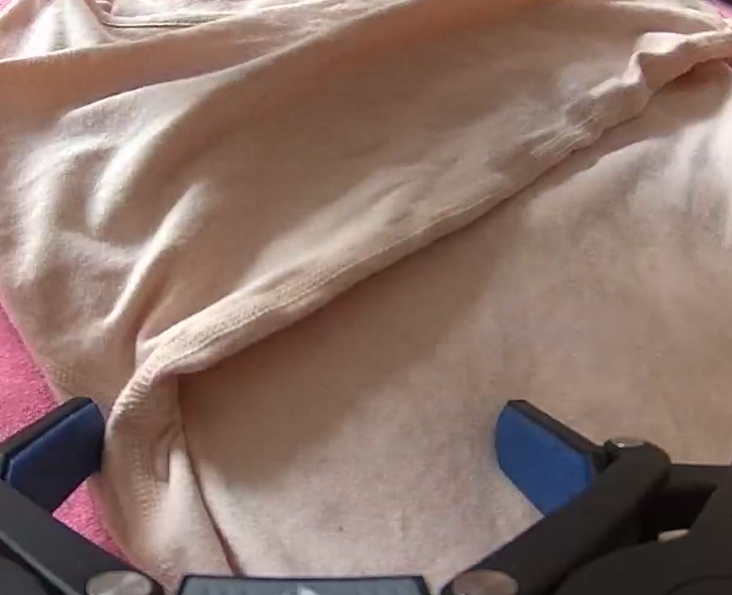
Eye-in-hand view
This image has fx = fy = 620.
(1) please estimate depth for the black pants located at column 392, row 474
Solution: I can't spot any black pants.
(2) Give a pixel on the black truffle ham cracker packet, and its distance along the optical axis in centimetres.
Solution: I can't answer that: there isn't a black truffle ham cracker packet in the photo.
(3) How far into the scene is the beige undershirt located at column 303, row 186, counting from the camera?
Solution: It's 18.0 cm away.
